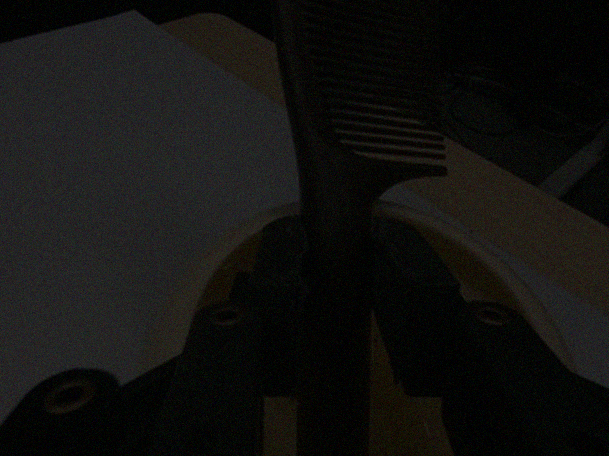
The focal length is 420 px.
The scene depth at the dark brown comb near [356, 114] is 10.8 cm.
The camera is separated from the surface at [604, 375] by 19.1 cm.
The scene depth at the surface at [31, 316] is 19.5 cm.
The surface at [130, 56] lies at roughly 36.5 cm from the camera.
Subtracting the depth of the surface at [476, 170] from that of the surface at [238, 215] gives -7.1 cm.
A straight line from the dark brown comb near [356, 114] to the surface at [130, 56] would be 33.1 cm long.
